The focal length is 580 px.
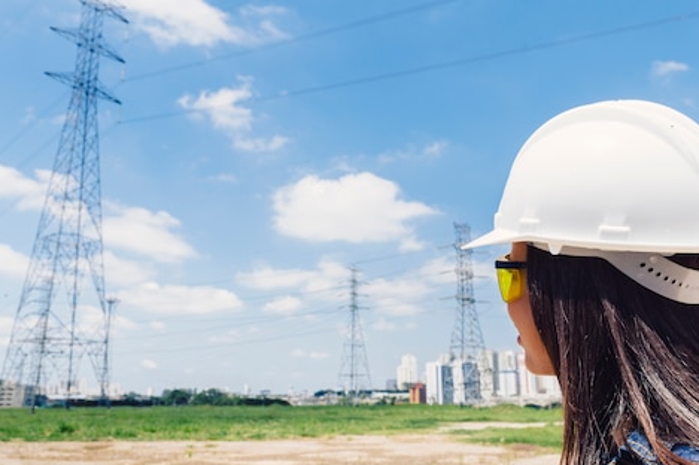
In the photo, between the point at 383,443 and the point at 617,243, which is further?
the point at 383,443

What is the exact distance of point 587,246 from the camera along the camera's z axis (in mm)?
1041

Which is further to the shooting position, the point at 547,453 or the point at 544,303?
the point at 547,453

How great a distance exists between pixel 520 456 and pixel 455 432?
8.29 m

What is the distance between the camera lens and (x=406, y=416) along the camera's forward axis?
34.2 meters

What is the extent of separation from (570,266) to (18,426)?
81.8 feet

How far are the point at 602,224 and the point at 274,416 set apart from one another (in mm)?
36112

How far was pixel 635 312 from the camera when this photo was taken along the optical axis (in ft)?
3.15

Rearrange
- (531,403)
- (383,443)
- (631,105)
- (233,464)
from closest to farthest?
1. (631,105)
2. (233,464)
3. (383,443)
4. (531,403)

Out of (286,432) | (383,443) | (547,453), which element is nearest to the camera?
(547,453)

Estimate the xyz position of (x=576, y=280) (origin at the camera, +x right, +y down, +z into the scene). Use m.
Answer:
(0.40, 0.09, 1.04)

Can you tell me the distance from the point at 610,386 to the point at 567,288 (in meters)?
0.18

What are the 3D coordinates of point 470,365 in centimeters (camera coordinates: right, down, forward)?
(1057, 1170, 5094)

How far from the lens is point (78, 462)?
11.3 metres

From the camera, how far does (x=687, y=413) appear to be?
842 millimetres

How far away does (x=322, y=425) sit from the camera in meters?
24.7

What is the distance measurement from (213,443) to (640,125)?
55.0 ft

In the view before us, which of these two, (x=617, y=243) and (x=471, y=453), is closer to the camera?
(x=617, y=243)

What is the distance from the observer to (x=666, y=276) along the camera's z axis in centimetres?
99

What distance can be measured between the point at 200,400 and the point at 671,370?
70.0 m

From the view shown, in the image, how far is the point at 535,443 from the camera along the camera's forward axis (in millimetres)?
14949

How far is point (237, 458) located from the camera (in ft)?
39.8

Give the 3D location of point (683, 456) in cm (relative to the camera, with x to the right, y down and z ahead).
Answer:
(44, 30, 77)
